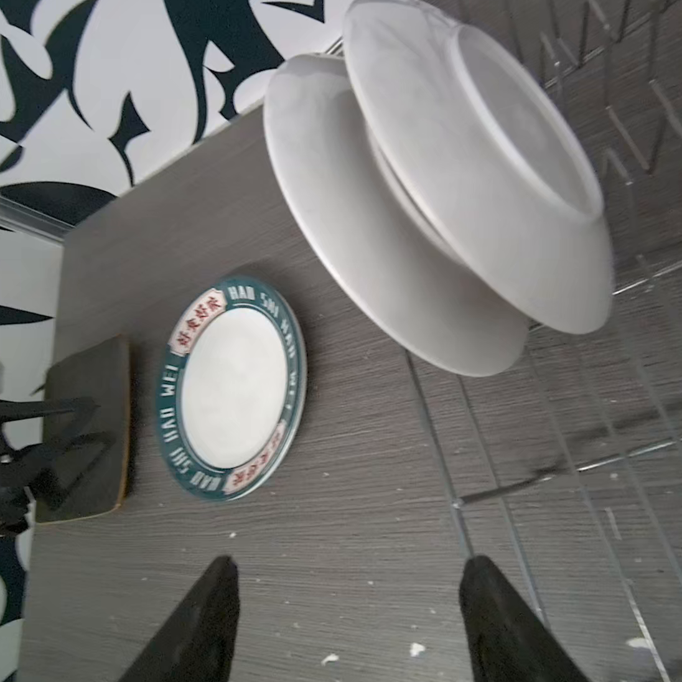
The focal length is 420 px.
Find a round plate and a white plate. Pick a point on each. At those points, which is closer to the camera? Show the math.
Round plate: at (232, 373), depth: about 42.3 cm
White plate: at (423, 297), depth: about 18.6 cm
Depths: 18.6 < 42.3
Answer: white plate
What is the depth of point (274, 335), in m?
0.40
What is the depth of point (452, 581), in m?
0.28
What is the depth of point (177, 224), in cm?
54.8
